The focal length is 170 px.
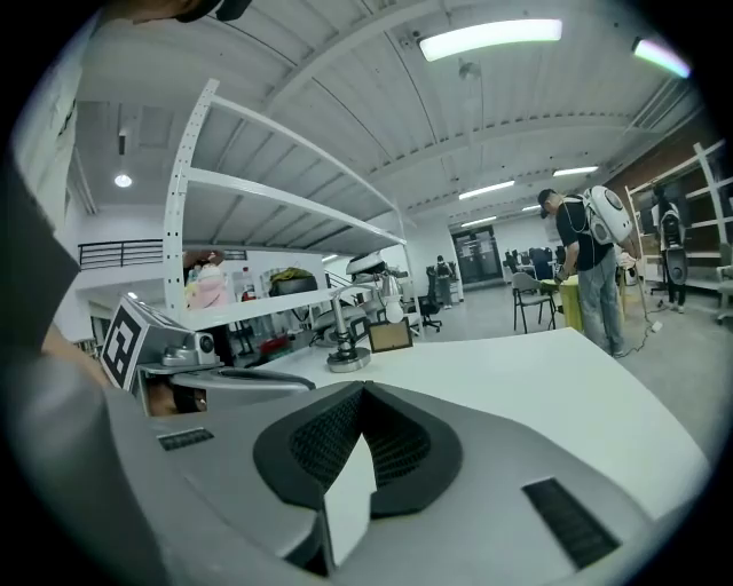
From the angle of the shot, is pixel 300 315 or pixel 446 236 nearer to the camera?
pixel 300 315

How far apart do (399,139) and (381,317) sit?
235.8cm

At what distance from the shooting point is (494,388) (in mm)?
267

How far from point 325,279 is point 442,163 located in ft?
11.176

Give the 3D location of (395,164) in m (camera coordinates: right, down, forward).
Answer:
(0.458, -2.015, 2.346)

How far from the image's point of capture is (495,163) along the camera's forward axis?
2.401 metres

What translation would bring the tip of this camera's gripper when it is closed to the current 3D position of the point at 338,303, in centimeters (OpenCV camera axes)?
(-8.4, -1.4, 44.5)

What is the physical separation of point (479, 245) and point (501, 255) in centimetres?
65.8

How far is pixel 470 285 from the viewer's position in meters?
4.379

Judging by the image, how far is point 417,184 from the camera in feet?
10.365

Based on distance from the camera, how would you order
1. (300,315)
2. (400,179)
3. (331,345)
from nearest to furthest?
(331,345), (300,315), (400,179)

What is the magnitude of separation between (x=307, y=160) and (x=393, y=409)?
4.100 ft

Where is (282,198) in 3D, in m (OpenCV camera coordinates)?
(-0.332, -0.369, 0.595)

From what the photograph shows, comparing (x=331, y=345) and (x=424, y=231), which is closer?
(x=331, y=345)

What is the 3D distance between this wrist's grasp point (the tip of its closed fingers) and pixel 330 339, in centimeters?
107.1

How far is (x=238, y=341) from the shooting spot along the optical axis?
2.904m

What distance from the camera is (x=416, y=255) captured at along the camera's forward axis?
4.616 metres

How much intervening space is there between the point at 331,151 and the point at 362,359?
8.450 feet

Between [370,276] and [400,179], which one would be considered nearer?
[370,276]

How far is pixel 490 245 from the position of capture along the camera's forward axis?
4.033 m

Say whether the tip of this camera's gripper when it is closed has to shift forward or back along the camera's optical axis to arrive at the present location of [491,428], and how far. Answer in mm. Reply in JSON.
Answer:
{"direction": "back", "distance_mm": 62}

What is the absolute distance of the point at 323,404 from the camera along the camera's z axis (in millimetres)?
74

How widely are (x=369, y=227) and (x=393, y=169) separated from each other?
6.389 ft

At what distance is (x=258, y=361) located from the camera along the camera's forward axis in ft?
4.372

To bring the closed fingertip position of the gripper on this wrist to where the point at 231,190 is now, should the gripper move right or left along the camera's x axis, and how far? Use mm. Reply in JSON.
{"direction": "left", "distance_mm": 433}

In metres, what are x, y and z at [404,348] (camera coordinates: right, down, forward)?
(0.135, 0.201, 0.587)

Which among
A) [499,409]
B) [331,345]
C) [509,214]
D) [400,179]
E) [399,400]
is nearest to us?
[399,400]
